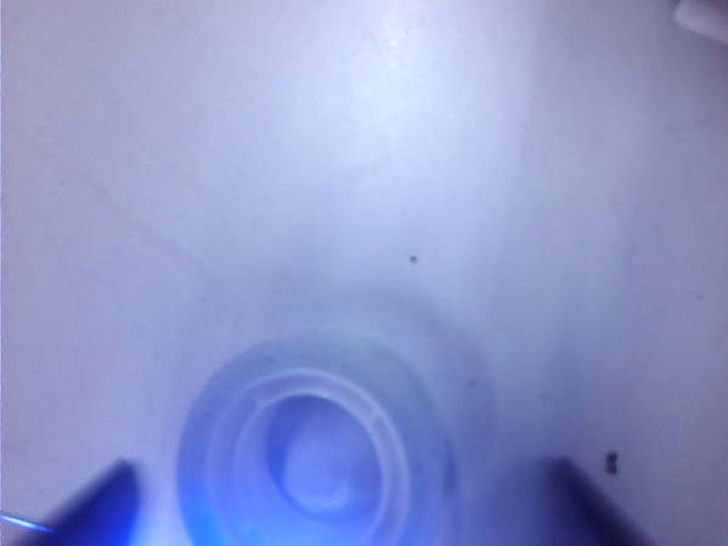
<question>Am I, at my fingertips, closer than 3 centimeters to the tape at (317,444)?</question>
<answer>Yes</answer>
